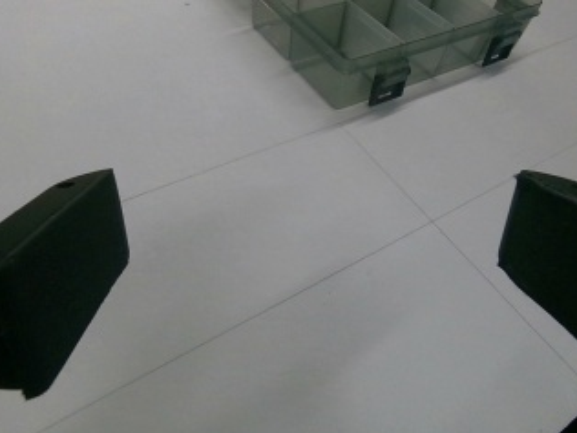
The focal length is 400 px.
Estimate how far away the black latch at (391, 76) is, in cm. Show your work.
Physical size ≈ 2.8 cm
Edge pixels: (384, 101), (396, 61)
Size in the image = √((396 − 384)² + (101 − 61)²) = 42 px
Depth = focal length × physical size ÷ size in the image = 400 × 2.8 ÷ 42 = 26.7 cm
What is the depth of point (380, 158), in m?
0.253
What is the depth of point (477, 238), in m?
0.222
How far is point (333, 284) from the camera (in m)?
0.198
